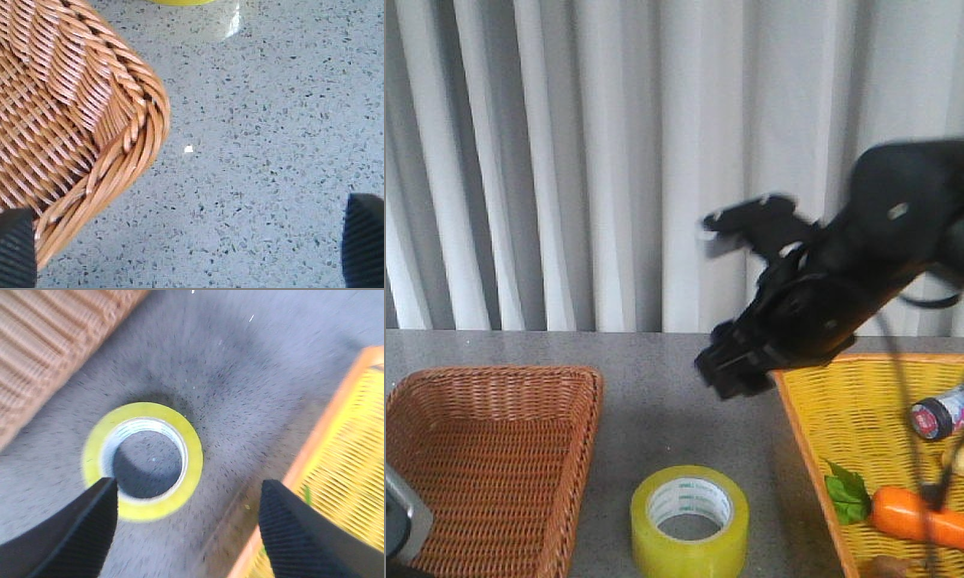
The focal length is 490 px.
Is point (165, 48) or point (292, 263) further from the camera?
point (165, 48)

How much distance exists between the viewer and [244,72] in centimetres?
29.0

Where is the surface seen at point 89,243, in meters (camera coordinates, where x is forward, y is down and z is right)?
(0.258, 0.051, -0.053)

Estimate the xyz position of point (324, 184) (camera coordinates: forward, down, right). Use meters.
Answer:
(0.259, 0.021, 0.069)

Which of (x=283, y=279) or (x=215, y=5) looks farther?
(x=215, y=5)

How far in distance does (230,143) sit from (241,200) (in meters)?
0.033

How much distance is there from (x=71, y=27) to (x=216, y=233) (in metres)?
0.125

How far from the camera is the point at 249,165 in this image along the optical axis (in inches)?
10.51

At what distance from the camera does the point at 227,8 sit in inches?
12.18

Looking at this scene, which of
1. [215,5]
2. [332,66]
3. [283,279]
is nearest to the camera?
[283,279]

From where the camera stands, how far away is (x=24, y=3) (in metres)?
0.263

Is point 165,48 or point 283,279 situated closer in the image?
point 283,279

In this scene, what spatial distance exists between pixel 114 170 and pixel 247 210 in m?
0.086

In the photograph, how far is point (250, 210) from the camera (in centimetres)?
25.7

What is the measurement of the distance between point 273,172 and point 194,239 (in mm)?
54

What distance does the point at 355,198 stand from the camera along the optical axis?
0.103m

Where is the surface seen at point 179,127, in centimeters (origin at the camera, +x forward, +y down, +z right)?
(27.9, -0.9, -0.7)

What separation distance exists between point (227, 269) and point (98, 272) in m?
0.064

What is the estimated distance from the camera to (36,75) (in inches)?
11.16

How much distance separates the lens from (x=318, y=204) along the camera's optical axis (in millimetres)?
255

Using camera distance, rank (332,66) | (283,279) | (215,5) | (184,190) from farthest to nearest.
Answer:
(215,5) > (332,66) > (184,190) > (283,279)

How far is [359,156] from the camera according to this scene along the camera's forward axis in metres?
0.264

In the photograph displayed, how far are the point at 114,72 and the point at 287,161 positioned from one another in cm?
10.5
